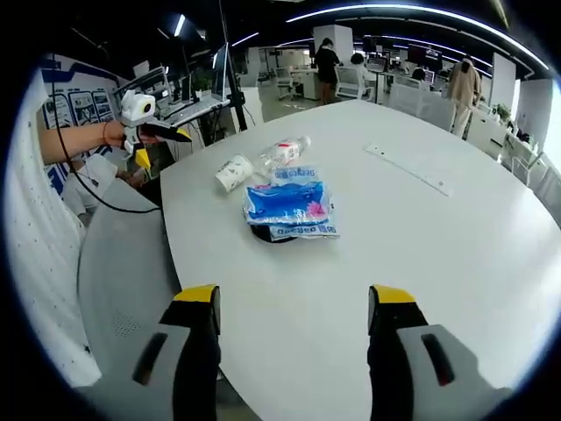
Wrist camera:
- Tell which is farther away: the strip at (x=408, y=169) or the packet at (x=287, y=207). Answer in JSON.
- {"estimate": "strip"}
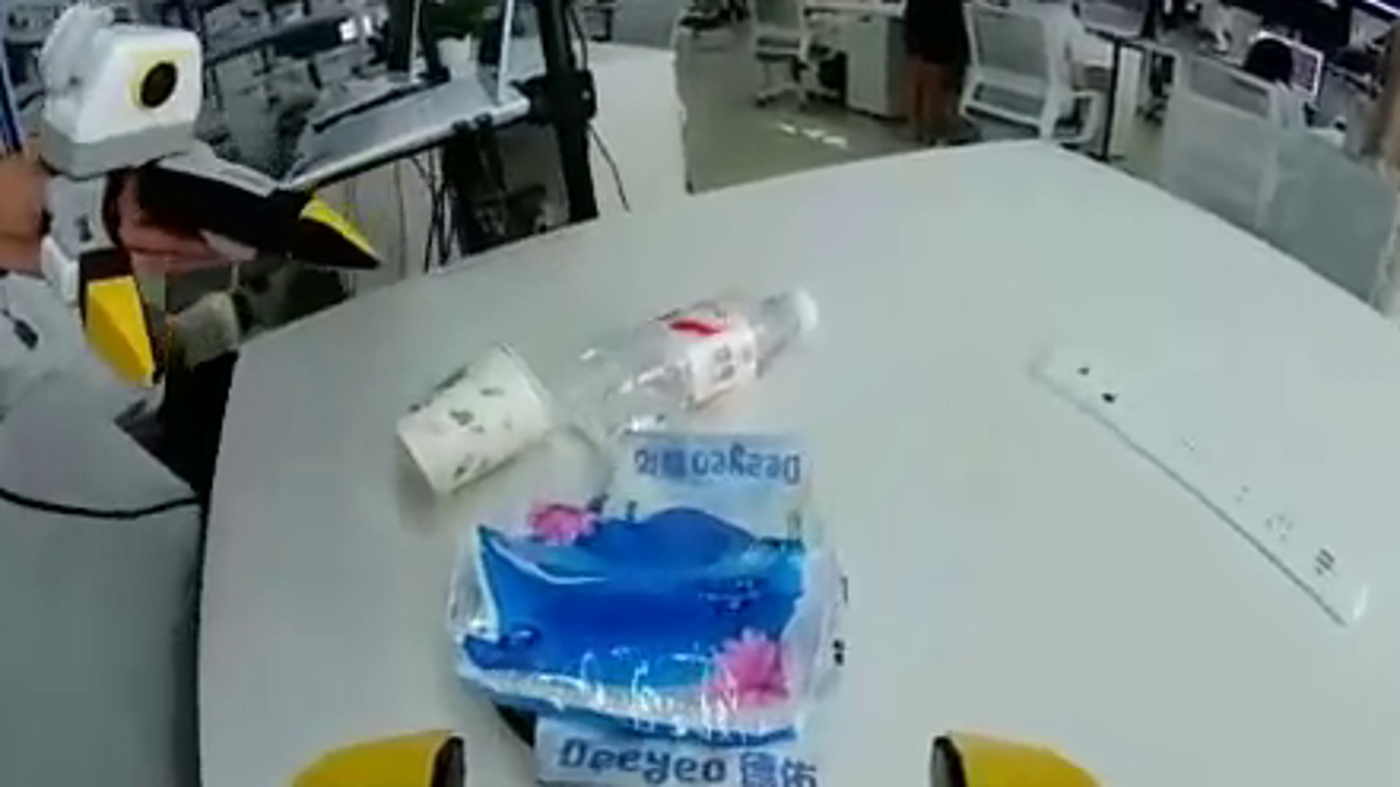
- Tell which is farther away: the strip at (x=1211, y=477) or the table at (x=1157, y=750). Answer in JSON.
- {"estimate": "strip"}
